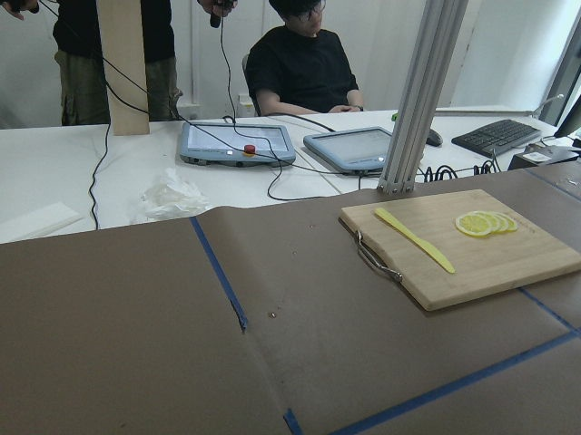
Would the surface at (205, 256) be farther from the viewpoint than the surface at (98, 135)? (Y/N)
N.
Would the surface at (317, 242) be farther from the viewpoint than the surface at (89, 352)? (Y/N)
Y.
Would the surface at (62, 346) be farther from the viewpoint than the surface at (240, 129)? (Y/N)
N.
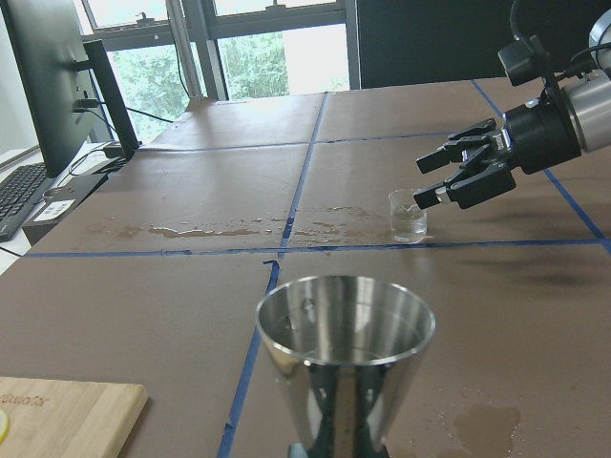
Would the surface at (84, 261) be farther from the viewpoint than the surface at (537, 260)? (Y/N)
Y.
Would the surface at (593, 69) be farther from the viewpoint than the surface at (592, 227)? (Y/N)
N.
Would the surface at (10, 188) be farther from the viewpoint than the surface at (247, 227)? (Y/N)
Y.
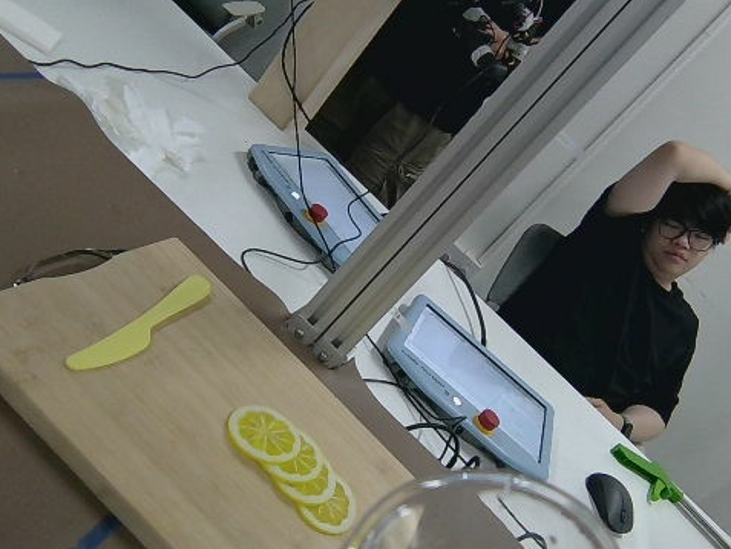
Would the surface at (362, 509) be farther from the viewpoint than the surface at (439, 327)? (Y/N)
N.
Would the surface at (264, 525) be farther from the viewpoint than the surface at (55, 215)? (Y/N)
N.
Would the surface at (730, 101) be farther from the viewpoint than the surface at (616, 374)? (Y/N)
Y.
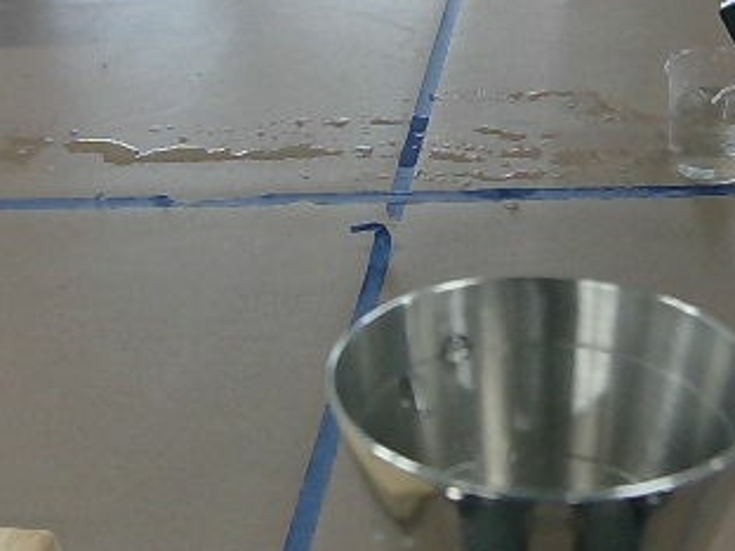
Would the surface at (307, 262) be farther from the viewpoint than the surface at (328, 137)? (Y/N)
N.
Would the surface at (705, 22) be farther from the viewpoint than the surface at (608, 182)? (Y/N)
Y.
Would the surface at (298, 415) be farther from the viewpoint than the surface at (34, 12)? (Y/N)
N.
